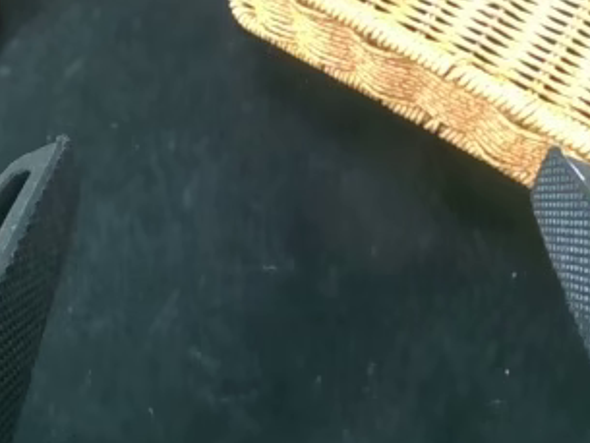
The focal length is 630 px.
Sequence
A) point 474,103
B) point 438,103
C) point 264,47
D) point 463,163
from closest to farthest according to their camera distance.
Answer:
1. point 474,103
2. point 438,103
3. point 463,163
4. point 264,47

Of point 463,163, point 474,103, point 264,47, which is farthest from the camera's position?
point 264,47

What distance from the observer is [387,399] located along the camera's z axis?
268 mm

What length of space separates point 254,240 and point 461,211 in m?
0.094

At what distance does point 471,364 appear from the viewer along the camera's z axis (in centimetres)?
26.7

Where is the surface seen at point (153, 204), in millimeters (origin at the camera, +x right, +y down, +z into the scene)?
(-69, -9, 302)

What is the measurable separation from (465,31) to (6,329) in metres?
0.261

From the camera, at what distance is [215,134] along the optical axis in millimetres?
306

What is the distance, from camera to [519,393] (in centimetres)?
26.2

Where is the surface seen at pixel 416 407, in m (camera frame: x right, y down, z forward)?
(0.050, 0.076, 0.266)

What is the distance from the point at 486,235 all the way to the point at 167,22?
0.193 m

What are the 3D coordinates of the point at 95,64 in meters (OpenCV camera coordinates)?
(-0.106, -0.083, 0.324)

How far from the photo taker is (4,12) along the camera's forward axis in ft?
1.111

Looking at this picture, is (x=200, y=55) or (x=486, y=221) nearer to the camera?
(x=486, y=221)

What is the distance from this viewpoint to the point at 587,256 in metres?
0.107

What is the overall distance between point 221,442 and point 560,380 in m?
0.142

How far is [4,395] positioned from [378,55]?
0.203m

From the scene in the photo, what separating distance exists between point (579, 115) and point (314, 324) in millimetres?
148

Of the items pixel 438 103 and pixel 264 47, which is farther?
pixel 264 47

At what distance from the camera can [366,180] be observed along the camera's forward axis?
0.954ft

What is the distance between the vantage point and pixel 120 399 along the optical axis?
0.928 ft

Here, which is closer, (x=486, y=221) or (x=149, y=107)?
(x=486, y=221)

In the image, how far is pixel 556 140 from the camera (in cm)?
21.9
